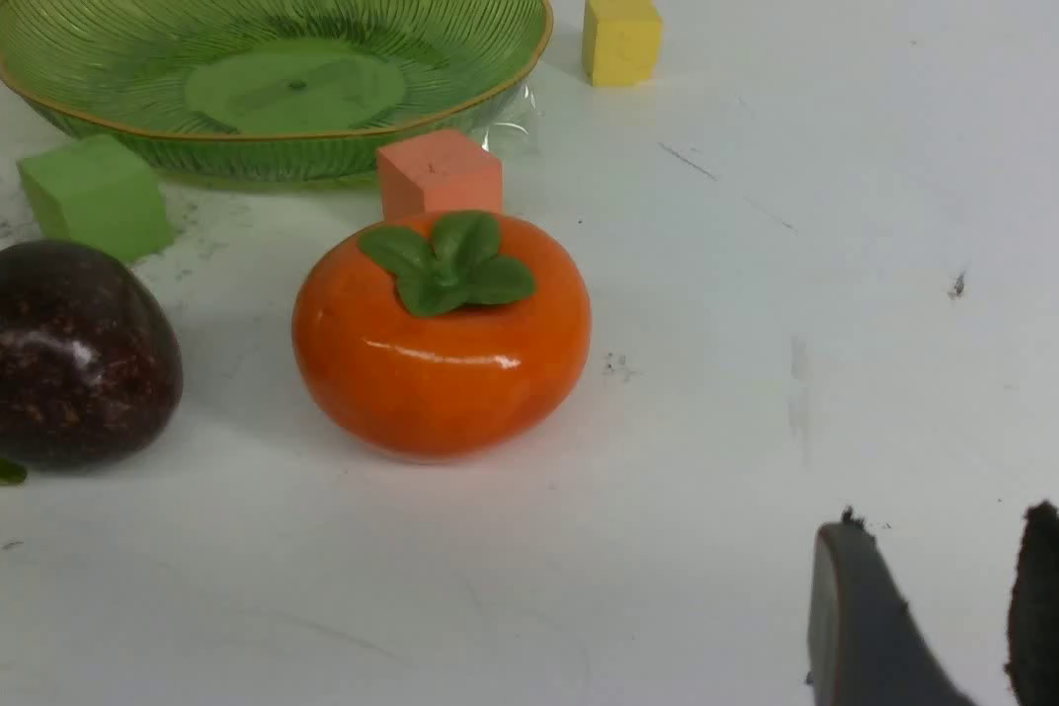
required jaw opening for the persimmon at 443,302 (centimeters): 8.5
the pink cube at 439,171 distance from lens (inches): 13.3
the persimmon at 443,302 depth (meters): 0.248
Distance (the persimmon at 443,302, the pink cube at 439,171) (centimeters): 10.8
